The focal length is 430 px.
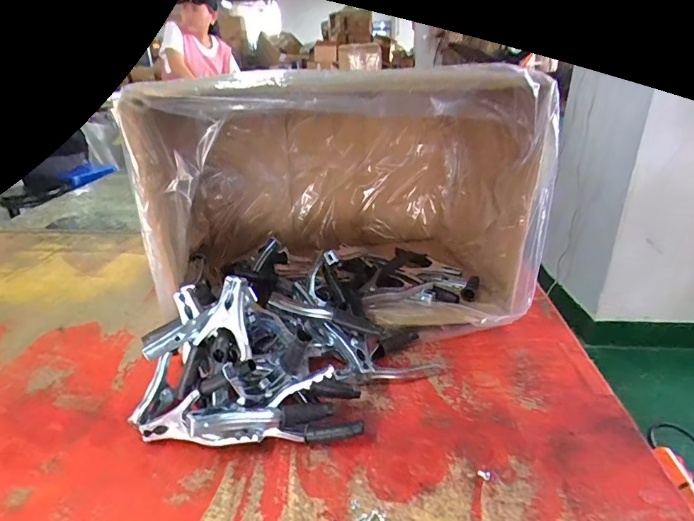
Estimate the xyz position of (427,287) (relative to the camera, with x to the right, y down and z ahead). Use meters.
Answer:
(0.124, 0.041, 0.672)

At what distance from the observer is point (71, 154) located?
90.34 inches

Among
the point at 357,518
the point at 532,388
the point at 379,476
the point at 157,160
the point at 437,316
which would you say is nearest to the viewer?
the point at 357,518

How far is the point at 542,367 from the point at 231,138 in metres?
0.618

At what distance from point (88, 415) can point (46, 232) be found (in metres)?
0.707

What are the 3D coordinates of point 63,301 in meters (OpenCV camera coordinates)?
(-0.490, 0.072, 0.750)

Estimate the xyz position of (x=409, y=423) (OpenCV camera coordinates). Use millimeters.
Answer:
(71, 185, 493)

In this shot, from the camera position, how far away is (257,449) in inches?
18.22

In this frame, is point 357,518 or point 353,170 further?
point 353,170

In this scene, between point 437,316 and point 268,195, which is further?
point 268,195

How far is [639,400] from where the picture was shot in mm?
1569

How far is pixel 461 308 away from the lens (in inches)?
25.69

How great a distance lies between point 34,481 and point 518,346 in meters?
0.589

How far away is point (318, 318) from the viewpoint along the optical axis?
0.547m

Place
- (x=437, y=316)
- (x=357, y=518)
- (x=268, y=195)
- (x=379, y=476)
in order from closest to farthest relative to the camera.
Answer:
1. (x=357, y=518)
2. (x=379, y=476)
3. (x=437, y=316)
4. (x=268, y=195)

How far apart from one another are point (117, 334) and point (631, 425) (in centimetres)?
68.6

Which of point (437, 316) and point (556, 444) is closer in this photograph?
point (556, 444)

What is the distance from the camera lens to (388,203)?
0.903 metres

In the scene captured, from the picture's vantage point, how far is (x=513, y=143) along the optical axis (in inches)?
23.04

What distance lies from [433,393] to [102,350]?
46.7cm

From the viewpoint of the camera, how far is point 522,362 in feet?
1.886

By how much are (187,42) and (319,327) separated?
89.24 inches

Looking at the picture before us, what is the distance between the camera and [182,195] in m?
0.526
